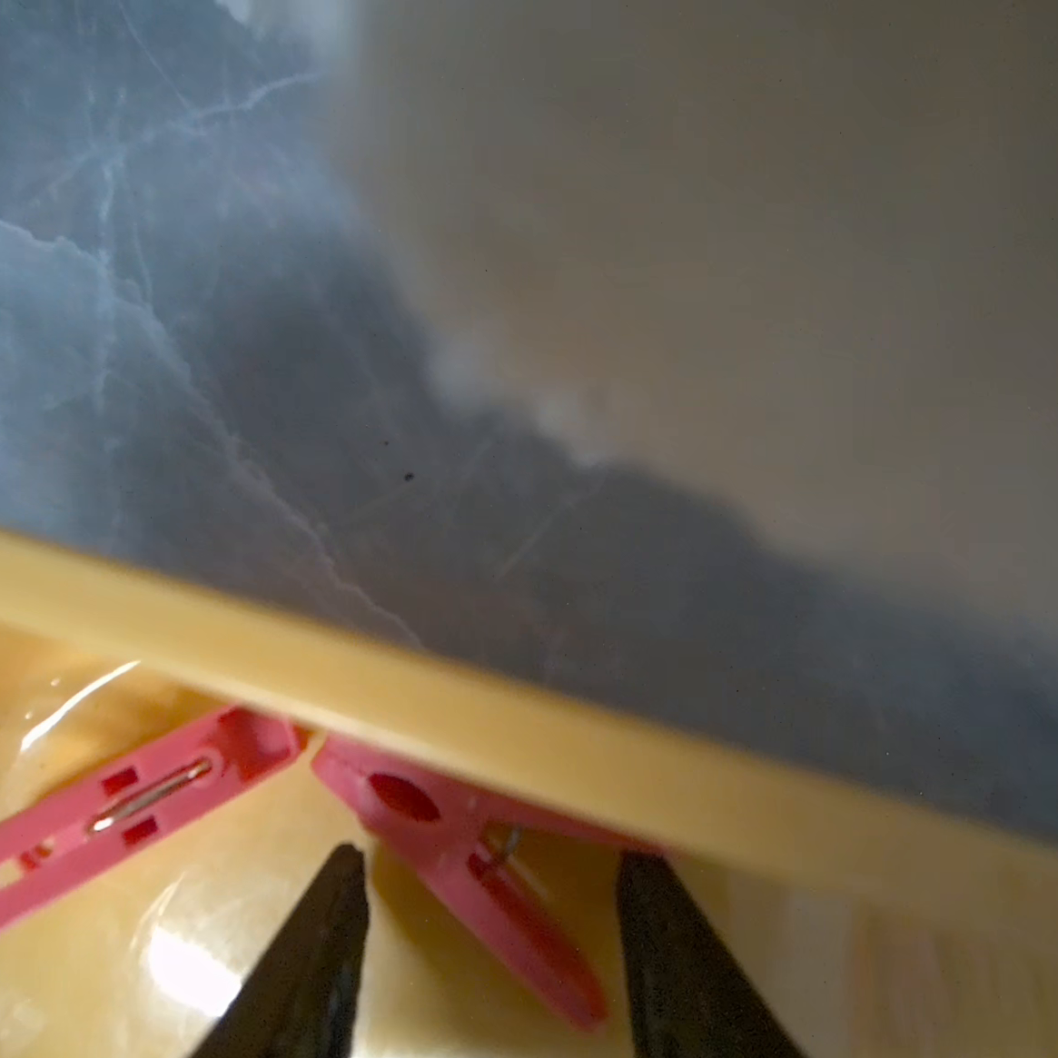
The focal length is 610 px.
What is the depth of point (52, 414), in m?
0.116
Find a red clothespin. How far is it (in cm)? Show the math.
Location: (170, 781)
Opposite edges: (54, 793), (99, 873)
Span in pixels = √((99 - 54)² + (873 - 793)²) = 92 px
Real span ≈ 1.3 cm
Distance from the camera = focal length · real span / span in pixels = 610 · 1.3 / 92 = 8.6 cm
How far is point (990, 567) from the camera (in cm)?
9.8
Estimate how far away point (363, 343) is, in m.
0.111
